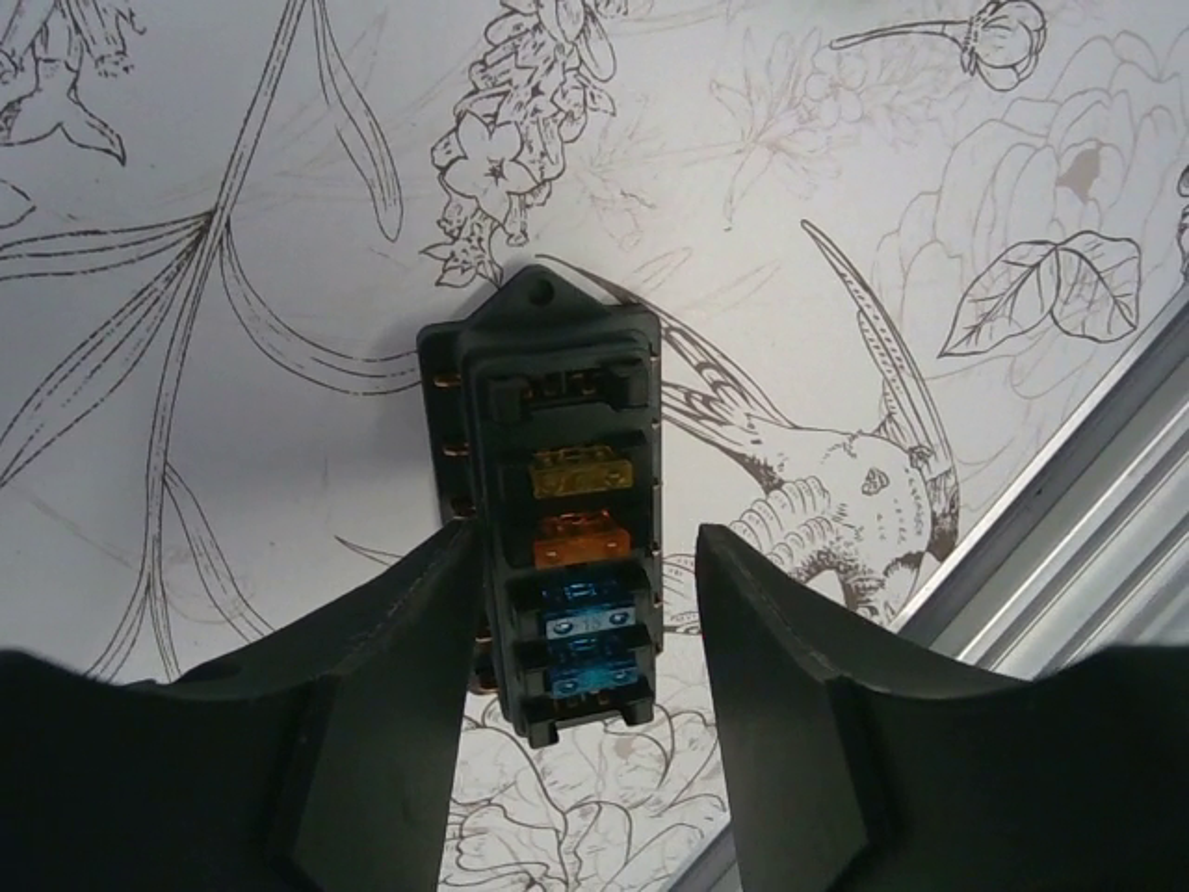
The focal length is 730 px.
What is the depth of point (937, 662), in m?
0.076
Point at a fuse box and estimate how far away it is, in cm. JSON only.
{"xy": [539, 385], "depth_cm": 14.0}
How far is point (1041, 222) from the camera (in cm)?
18.6
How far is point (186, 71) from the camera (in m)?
0.127
